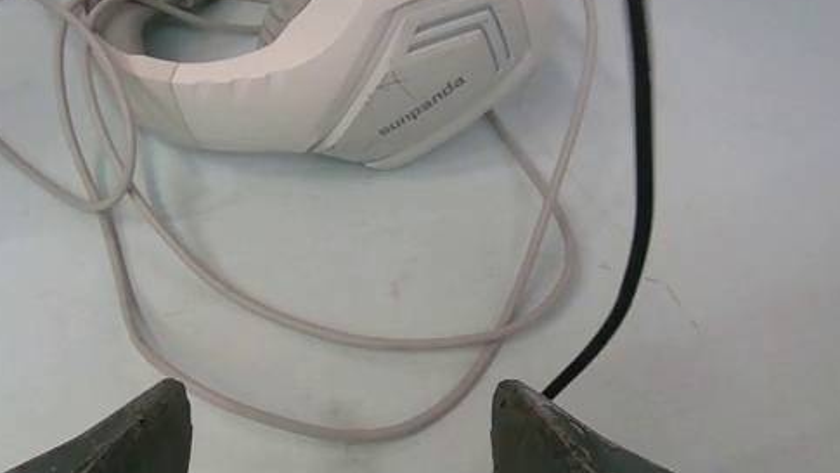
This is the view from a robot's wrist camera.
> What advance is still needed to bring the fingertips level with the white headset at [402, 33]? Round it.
In the pointing direction, the distance still to close between the jaws and the white headset at [402, 33] is 16 centimeters.
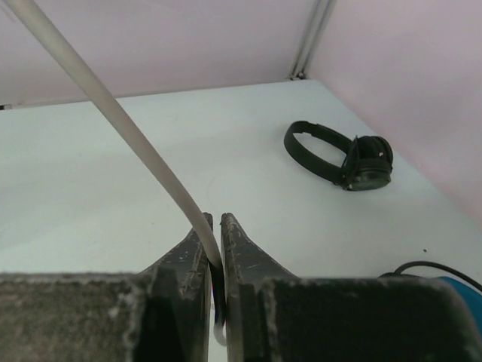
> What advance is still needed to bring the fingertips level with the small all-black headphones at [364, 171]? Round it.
In the pointing direction, the distance still to close between the jaws and the small all-black headphones at [364, 171] is 23 centimeters.
